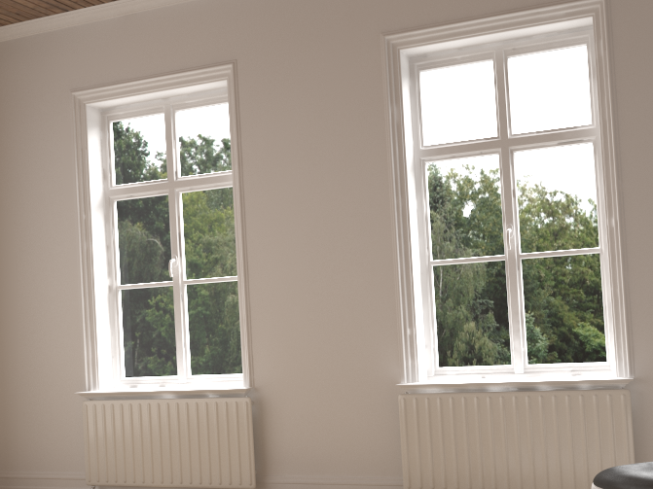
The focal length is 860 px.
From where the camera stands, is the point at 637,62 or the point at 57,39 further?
the point at 57,39

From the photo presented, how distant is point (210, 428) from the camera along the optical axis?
5115mm

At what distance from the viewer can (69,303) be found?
224 inches

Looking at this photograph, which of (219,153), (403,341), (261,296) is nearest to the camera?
(403,341)

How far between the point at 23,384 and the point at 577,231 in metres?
3.71

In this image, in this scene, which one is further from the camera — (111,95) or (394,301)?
(111,95)

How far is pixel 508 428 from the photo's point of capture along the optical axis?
436 centimetres

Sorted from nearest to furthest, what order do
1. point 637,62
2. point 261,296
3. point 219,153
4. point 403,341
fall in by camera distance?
point 637,62, point 403,341, point 261,296, point 219,153

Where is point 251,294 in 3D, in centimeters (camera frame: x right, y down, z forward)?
(-44, 29, 513)

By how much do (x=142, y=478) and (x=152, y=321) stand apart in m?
1.00

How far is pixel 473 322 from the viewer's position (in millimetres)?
4754

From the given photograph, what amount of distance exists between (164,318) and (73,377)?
2.30ft

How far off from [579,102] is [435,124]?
0.81 m

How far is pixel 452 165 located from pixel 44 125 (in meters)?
2.75

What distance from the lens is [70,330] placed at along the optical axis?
18.7 feet

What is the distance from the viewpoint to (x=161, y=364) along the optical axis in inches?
222

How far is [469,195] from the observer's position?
4.80 metres

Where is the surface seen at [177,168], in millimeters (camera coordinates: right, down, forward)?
(-944, -481, 5624)

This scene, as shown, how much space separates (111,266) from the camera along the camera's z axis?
5.79m

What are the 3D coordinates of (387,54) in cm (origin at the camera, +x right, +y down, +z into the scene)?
(34, -105, 484)

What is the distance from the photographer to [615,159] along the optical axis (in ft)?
14.0

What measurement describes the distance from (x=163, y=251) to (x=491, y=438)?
97.9 inches

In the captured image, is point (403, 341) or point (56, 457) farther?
point (56, 457)
